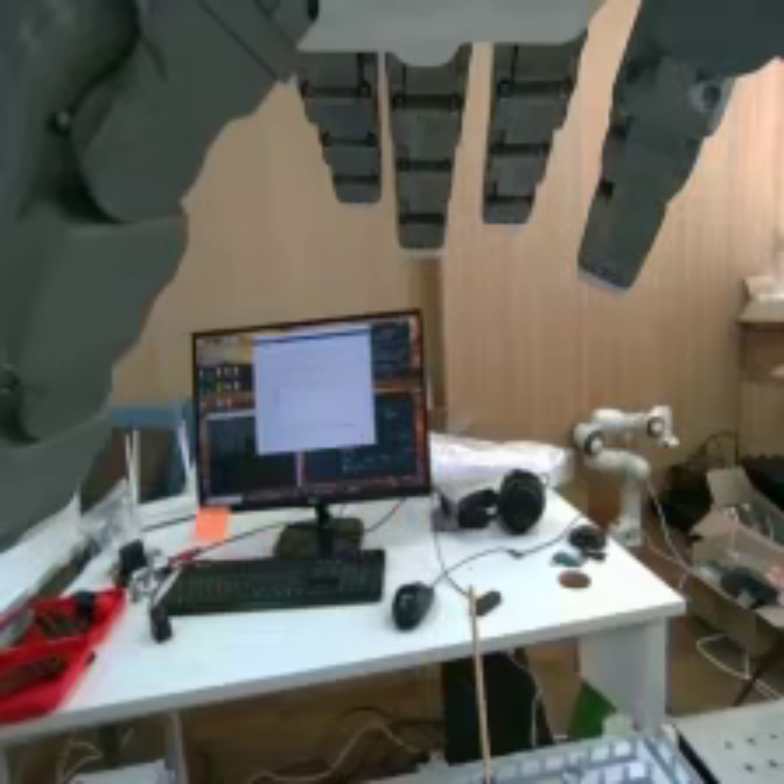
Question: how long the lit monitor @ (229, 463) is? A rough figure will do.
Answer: Approximately 521 mm

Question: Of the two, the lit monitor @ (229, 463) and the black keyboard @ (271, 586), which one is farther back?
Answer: The lit monitor

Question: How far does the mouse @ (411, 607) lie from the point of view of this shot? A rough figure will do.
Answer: Approximately 811 mm

